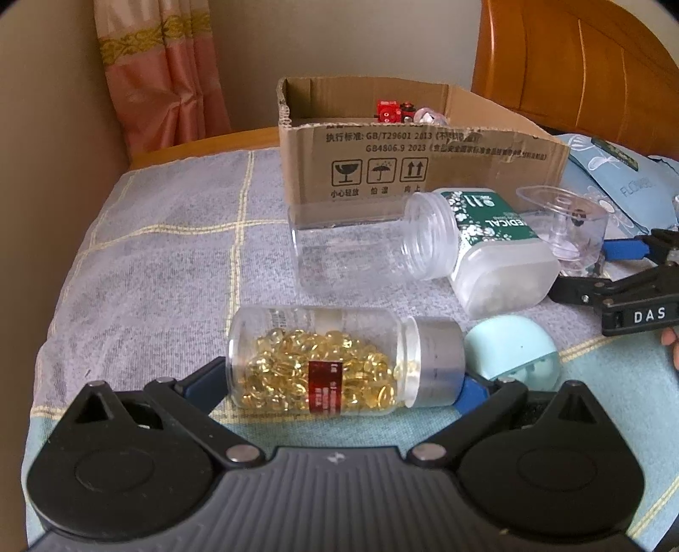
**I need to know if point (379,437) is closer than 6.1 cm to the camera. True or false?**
false

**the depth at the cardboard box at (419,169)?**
about 20.2 cm

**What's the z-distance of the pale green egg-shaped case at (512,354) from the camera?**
about 13.1 cm

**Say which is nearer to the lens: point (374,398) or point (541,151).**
point (374,398)

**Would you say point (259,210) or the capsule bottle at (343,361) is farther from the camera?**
point (259,210)

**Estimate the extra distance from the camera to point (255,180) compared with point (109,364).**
about 13.3 cm

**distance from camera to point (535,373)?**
about 12.6 cm

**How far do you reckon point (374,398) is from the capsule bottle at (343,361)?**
about 2.0 cm

